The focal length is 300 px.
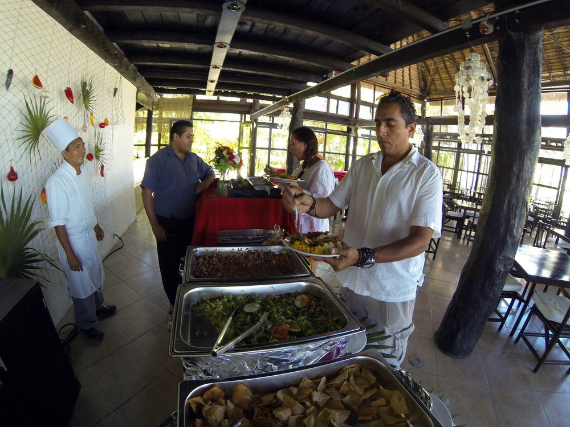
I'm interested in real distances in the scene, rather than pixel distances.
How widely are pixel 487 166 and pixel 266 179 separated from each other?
384 inches

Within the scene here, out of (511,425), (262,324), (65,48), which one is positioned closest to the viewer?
(262,324)

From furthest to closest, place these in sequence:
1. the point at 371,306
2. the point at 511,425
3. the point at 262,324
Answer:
the point at 511,425
the point at 371,306
the point at 262,324

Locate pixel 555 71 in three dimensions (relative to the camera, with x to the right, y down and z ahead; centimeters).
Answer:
(589, -309, 657)

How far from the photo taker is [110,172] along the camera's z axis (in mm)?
3891

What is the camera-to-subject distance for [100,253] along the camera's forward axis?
11.4 feet

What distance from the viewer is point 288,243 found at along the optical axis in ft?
4.88

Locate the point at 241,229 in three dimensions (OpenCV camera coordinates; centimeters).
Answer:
(-32, 12, 223)

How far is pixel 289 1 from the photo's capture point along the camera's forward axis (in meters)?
2.14

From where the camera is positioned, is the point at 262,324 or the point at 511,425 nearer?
the point at 262,324

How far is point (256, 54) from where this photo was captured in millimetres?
3395

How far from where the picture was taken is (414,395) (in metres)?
0.75

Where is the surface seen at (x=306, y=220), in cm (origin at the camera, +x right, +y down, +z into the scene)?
(20, 6, 275)

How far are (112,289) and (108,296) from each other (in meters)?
0.14

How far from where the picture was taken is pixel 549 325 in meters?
2.37

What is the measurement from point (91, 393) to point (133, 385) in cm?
22

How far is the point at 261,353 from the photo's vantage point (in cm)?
93

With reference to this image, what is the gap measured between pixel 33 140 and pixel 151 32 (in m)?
1.49

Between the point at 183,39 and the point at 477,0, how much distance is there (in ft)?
7.52

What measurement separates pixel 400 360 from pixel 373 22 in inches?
89.9

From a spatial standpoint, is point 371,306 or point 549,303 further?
point 549,303

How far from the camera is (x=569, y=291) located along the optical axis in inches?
124
